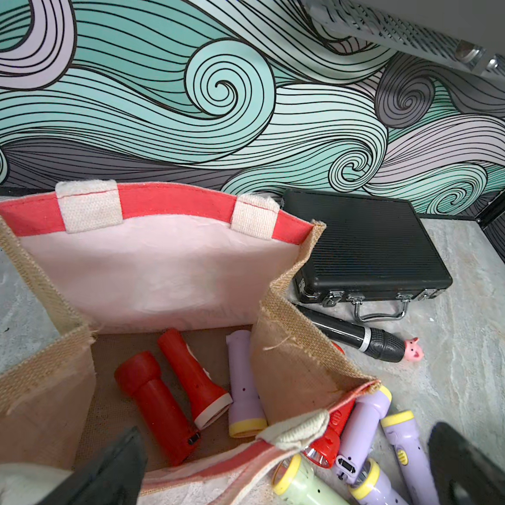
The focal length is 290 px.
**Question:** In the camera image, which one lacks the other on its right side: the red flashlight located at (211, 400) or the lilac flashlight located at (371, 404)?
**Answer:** The lilac flashlight.

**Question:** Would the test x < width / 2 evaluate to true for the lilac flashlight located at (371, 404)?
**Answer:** No.

